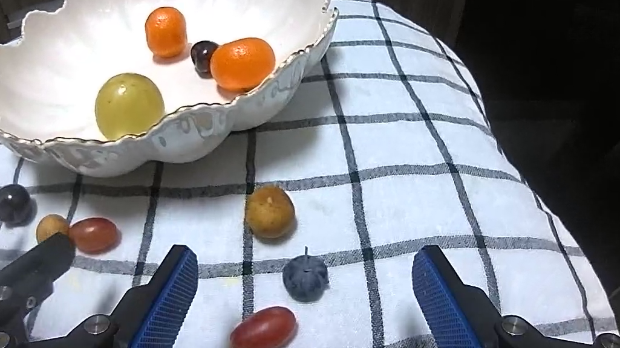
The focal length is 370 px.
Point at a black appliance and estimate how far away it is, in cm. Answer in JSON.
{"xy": [602, 70], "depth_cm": 35.7}
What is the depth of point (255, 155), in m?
0.236
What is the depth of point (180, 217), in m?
0.201
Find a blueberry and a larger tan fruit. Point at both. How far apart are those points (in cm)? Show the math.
Blueberry: pixel (305, 278), depth ≈ 16.3 cm
Larger tan fruit: pixel (270, 212), depth ≈ 17.9 cm
Difference in the image plane ≈ 3.3 cm
Depth difference = 17.9 − 16.3 = 1.6 cm
Straight-line distance = √(difference in the image plane² + depth difference²) = √(3.3² + 1.6²) = 3.7 cm
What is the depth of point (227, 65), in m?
0.250
